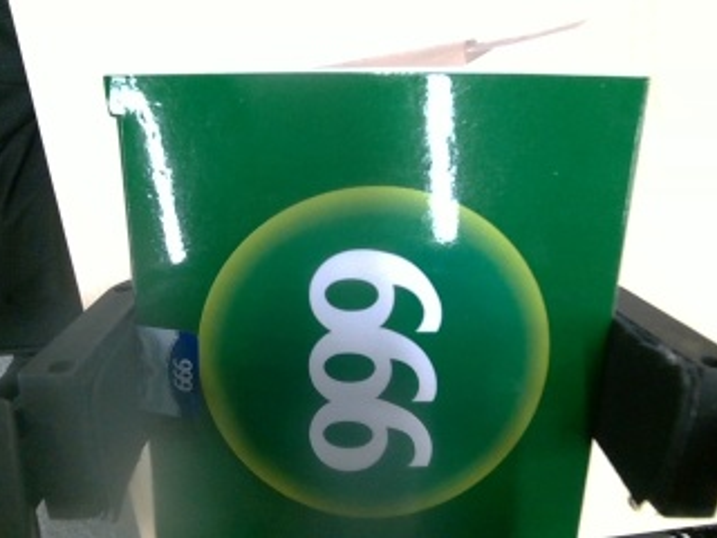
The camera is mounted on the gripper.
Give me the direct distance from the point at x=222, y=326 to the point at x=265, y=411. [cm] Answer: Around 1.6cm.
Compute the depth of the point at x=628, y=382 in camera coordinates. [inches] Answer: The depth is 3.0in.
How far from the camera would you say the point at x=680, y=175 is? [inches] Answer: Around 11.9in.
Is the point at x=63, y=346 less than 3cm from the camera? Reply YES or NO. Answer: NO
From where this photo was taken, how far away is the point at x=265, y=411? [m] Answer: Its depth is about 0.078m.
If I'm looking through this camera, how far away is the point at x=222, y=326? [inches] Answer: Maybe 2.9in.
